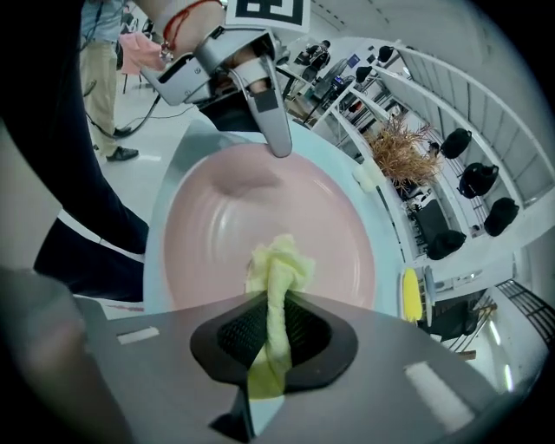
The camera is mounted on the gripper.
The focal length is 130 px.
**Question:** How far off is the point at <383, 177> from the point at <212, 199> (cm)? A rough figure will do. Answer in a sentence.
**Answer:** The point at <212, 199> and the point at <383, 177> are 43 cm apart.

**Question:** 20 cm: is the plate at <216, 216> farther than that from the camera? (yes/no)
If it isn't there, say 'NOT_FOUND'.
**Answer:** No

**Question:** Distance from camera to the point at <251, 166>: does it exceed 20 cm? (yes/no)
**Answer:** No

